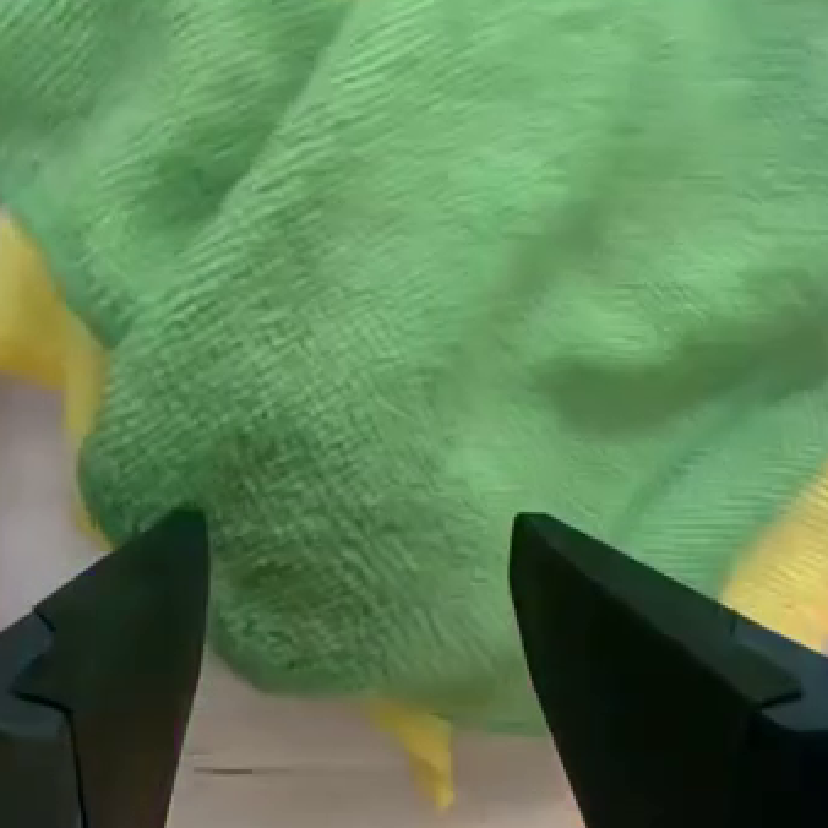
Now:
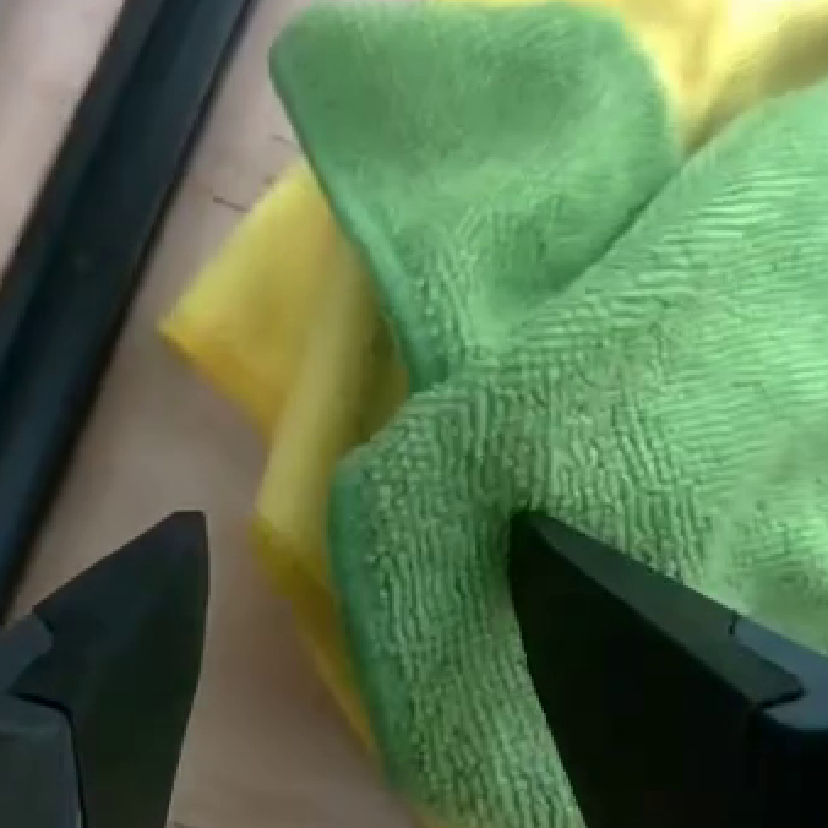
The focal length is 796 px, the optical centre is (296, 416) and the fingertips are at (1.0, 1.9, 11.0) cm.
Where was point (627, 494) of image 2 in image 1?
[358, 371]
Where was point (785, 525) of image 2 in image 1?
[553, 329]
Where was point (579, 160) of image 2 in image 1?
[200, 73]
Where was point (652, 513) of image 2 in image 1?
[389, 379]
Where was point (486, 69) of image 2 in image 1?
[82, 24]
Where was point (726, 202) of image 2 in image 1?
[359, 49]
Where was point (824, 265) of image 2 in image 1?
[511, 65]
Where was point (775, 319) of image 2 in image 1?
[473, 139]
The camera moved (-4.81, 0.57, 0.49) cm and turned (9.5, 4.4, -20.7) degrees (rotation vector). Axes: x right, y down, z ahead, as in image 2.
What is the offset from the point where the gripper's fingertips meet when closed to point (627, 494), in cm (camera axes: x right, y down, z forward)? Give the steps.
Same point in image 1: (358, 371)
Lens distortion: small
With the camera's turn undone = (358, 371) rotated by (-9.5, -4.4, 20.7) degrees = (286, 515)
Disparity in x = 286 - 627 = -341 px
Pixels from centre = 286 - 296 = -10 px
Depth = (focal length * move right - pixels from centre * move ahead) / disparity = (796 * (-4.81) - (-10) * 0.49) / (-341) = (-3828.76 - (-4.9)) / (-341) = -3823.86 / (-341) = 11.2 cm
Right of the camera = (x - centre x) * depth / focal length = (627 - 296) * 11.2 / 796 = 4.7 cm
Down from the camera = (y - centre y) * depth / focal length = (494 - 416) * 11.2 / 796 = 1.1 cm
From the fingertips = (right, down, depth) - fingertips = (4.7, 1.1, 11.2) - (1.0, 1.9, 11.0) = (3.7, -0.8, 0.2) cm
If I closed now, would that point be between the fingertips? maybe
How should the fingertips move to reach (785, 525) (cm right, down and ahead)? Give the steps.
Same point in image 1: (553, 329)
Lens distortion: small
With the camera's turn undone = (553, 329) rotated by (-9.5, -4.4, 20.7) degrees = (480, 543)
Disparity in x = 480 - 785 = -305 px
Pixels from centre = 480 - 296 = 184 px
Depth = (focal length * move right - pixels from centre * move ahead) / disparity = (796 * (-4.81) - 184 * 0.49) / (-305) = (-3828.76 - 90.16) / (-305) = -3918.92 / (-305) = 12.8 cm
Right of the camera = (x - centre x) * depth / focal length = (785 - 296) * 12.8 / 796 = 7.9 cm
Down from the camera = (y - centre y) * depth / focal length = (525 - 416) * 12.8 / 796 = 1.8 cm
From the fingertips = (right, down, depth) - fingertips = (7.9, 1.8, 12.8) - (1.0, 1.9, 11.0) = (6.9, -0.1, 1.8) cm
If I closed now, would that point be between the fingertips? no
